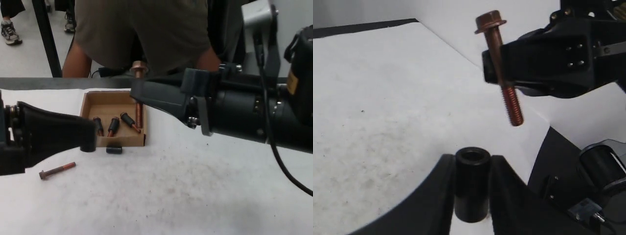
dist the black sleeve at <472, 182> to point <569, 124>? (in centimetres) Tell me briefly.
Measured point to point, the black sleeve at <472, 182> and point <569, 124> are 77.4 centimeters apart.
Depth of the black sleeve at <472, 182> from the viewer? (in centimetres) Tell me briefly.
The camera is separated from the black sleeve at <472, 182> by 11.0 centimeters.
i need the depth for point <359, 74>
(in centimetres) Tell me briefly.
From the lens, point <359, 74> is about 54.3 centimeters away.
Point <367, 191> — depth? (in centimetres) Tell me briefly.
The depth of point <367, 191> is 37.3 centimeters.
